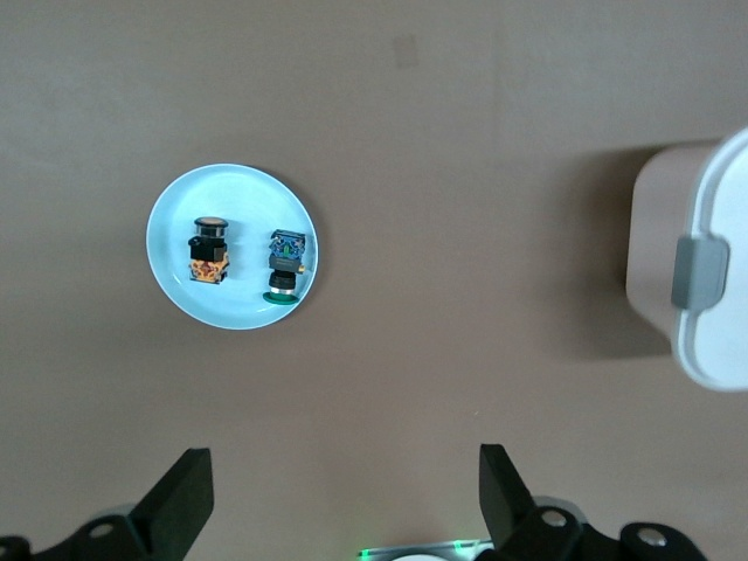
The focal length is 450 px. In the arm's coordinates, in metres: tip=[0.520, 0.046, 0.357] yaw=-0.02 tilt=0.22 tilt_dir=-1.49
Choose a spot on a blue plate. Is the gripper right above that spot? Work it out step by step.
Blue plate: at (258, 205)
Where the gripper would land: (360, 241)
Error right in the image ≈ -0.111 m
Error up in the image ≈ 0.044 m
Image right, in the arm's axes = (cos(yaw), sin(yaw)) = (cos(-0.02), sin(-0.02)) = (1.000, -0.020)
Image up, in the arm's axes = (-sin(yaw), cos(yaw)) = (0.020, 1.000)
Move = error right × image right + error up × image up = -0.111 × (1.000, -0.020) + 0.044 × (0.020, 1.000) = (-0.110, 0.046) m
Goal = tip + move = (0.520, 0.046) + (-0.110, 0.046) = (0.410, 0.092) m
Length of the move = √((-0.110)² + 0.046²) = 0.119 m
Lined up (within 0.02 m)? 0.119 ≥ 0.02, so no
